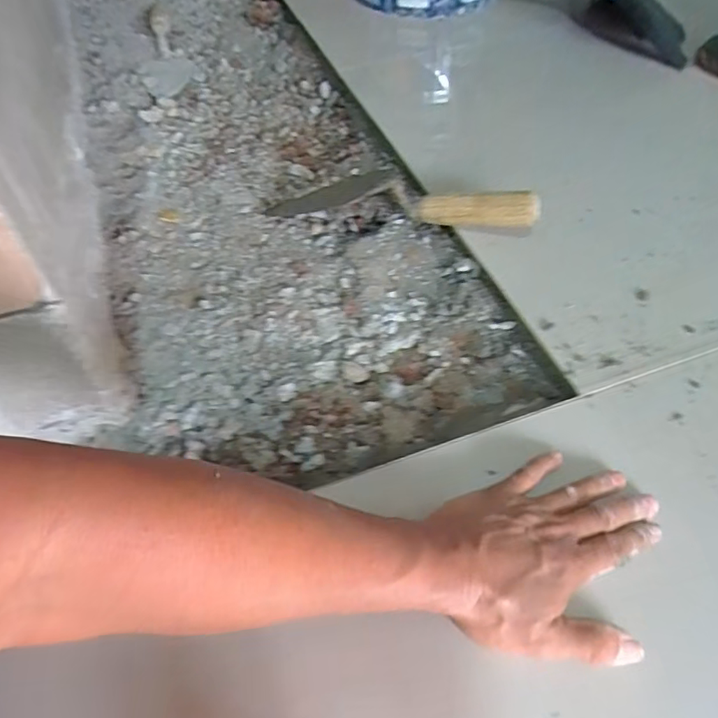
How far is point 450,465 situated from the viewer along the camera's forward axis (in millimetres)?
407

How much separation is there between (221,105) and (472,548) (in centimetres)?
75.7

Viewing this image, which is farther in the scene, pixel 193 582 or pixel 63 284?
pixel 63 284

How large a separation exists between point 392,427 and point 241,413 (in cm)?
13.4

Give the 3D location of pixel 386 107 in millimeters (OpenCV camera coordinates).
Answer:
(53, -484, 1068)

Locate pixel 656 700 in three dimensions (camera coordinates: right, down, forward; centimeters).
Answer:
(16.8, 19.3, 31.2)

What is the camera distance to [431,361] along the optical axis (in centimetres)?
51.3

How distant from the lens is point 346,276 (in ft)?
1.904

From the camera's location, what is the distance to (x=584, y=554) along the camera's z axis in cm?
34.1

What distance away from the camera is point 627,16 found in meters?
0.780

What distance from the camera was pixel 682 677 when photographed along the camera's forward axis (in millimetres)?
318

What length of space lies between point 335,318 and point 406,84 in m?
0.650

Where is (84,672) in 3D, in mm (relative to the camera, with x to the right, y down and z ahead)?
(-156, 178, 315)

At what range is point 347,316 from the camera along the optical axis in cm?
54.8

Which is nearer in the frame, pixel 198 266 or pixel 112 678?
pixel 112 678

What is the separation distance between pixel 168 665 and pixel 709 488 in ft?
1.225

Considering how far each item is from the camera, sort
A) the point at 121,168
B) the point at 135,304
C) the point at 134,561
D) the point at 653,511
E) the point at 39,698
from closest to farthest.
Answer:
the point at 134,561 → the point at 39,698 → the point at 653,511 → the point at 135,304 → the point at 121,168

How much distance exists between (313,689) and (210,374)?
0.910ft

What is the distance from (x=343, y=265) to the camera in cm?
58.9

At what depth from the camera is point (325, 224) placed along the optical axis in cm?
63.8

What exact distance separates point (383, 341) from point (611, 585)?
0.915 feet

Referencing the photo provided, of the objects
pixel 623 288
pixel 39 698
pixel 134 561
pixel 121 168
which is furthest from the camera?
pixel 121 168
